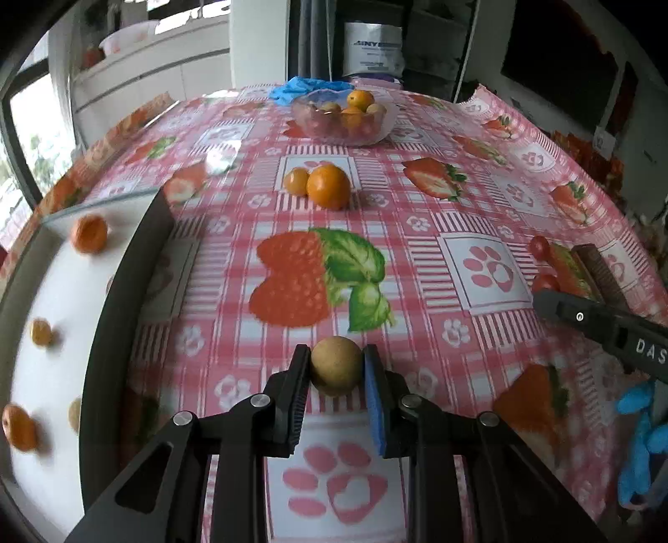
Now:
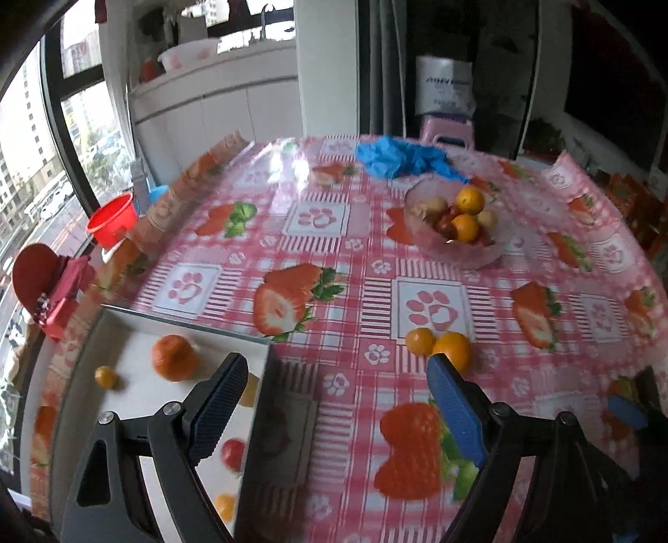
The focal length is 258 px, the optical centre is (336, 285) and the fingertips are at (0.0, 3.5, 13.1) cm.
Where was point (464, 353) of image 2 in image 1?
[338, 182]
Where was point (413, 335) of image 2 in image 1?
[289, 177]
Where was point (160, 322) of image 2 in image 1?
[82, 212]
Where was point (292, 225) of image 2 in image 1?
[202, 140]
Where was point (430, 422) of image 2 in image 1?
[311, 246]
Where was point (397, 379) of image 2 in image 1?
[276, 215]
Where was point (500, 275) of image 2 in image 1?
[392, 152]
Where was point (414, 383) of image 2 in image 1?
[294, 216]
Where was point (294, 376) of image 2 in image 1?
[184, 228]
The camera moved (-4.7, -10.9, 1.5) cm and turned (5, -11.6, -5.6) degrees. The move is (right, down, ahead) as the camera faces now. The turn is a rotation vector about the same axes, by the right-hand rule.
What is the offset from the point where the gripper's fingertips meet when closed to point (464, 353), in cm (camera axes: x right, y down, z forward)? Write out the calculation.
In image 1: (338, 182)
Lens distortion: too large to triangulate
Depth by eye ≈ 15.9 cm
Right of the camera ≈ 8.8 cm
Down from the camera ≈ 4.7 cm
From the fingertips = (right, down, depth) − fingertips = (8.8, 4.7, 15.9) − (0.0, 3.5, 13.1) = (8.8, 1.2, 2.8) cm
Between the fingers? no
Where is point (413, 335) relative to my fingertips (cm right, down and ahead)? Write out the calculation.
In image 1: (289, 177)
Lens distortion: too large to triangulate
Depth by eye ≈ 18.4 cm
Right of the camera ≈ 5.7 cm
Down from the camera ≈ 3.7 cm
From the fingertips = (right, down, depth) − fingertips = (5.7, 3.7, 18.4) − (0.0, 3.5, 13.1) = (5.7, 0.2, 5.3) cm
Between the fingers? no
